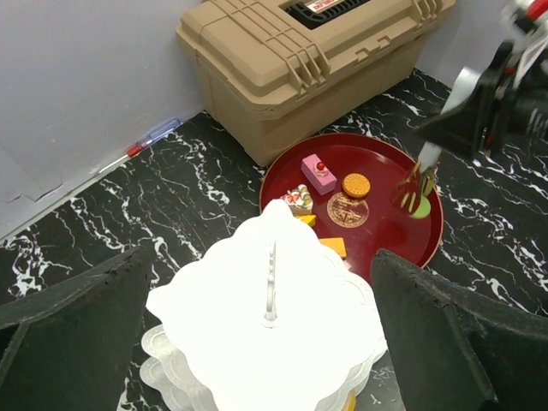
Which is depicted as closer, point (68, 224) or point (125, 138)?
point (68, 224)

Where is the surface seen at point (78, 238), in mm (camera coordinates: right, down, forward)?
(-325, 55, 603)

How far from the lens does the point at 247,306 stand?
296 mm

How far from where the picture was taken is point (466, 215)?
2.105ft

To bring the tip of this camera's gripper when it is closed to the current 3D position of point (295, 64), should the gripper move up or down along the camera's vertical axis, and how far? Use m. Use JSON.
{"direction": "up", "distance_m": 0.214}

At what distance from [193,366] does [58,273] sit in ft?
1.353

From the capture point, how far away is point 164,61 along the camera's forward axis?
643mm

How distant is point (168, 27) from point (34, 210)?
385mm

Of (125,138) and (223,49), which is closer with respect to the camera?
(223,49)

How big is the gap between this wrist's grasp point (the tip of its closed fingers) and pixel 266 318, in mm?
158

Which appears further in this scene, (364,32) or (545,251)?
(545,251)

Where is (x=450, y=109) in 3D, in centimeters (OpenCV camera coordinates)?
(19.6, -10.7, 41.3)

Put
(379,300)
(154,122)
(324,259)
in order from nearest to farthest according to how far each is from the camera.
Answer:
1. (379,300)
2. (324,259)
3. (154,122)

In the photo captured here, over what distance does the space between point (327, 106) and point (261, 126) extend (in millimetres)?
158

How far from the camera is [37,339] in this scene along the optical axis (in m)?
0.074

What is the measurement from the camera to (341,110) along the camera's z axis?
0.708m

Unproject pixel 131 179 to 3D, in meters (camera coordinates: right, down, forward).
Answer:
(-0.259, -0.047, 0.667)

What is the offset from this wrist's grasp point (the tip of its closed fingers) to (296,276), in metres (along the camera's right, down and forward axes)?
(0.024, 0.039, 0.159)

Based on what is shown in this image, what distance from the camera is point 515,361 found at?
64 millimetres

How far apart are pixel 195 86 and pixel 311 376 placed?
60.8 centimetres

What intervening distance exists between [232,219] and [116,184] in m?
0.225

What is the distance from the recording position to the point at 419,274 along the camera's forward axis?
11.0 cm

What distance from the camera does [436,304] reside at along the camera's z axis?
9.4 cm

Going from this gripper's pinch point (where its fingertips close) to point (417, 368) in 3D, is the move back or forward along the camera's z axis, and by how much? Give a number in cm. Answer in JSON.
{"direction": "back", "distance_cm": 4.4}

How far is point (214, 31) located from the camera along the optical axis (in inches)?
21.40

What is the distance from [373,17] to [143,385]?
63.3cm

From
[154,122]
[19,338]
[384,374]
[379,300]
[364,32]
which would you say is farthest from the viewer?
[154,122]
